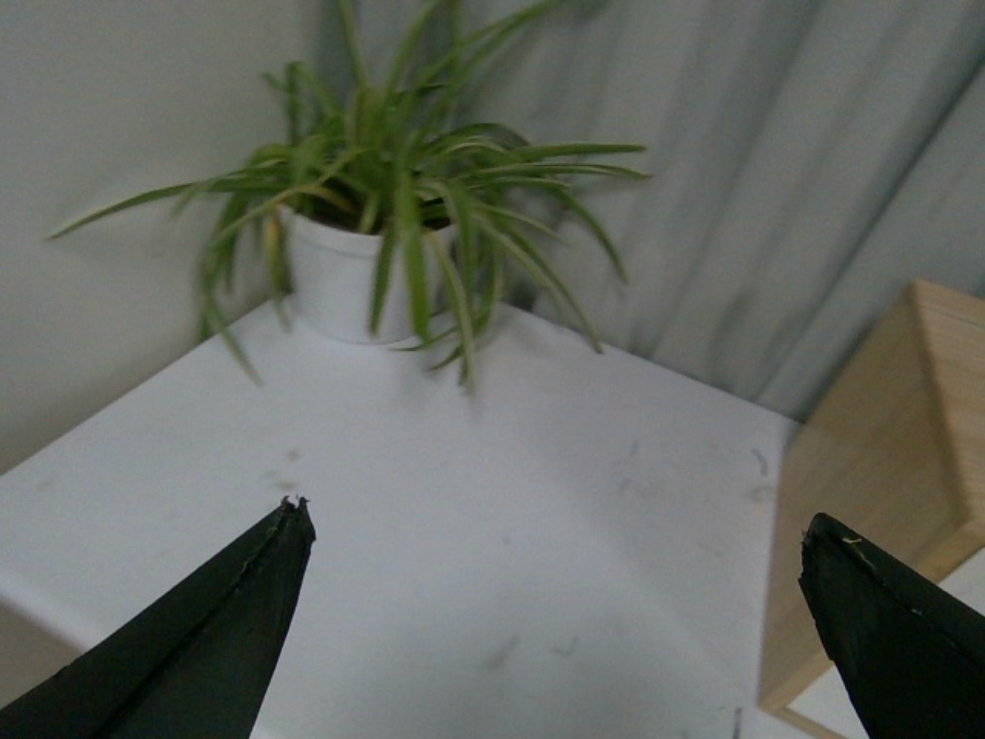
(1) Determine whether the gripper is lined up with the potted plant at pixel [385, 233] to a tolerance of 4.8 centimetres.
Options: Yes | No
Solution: No
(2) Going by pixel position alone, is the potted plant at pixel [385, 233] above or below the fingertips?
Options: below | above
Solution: above
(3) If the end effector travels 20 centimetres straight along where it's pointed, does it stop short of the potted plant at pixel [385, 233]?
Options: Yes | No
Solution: Yes
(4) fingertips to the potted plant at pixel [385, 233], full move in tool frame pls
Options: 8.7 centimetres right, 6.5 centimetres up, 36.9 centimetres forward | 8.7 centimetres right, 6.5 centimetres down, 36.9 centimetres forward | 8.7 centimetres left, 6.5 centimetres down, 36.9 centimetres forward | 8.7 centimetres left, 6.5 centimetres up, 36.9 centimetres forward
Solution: 8.7 centimetres left, 6.5 centimetres down, 36.9 centimetres forward
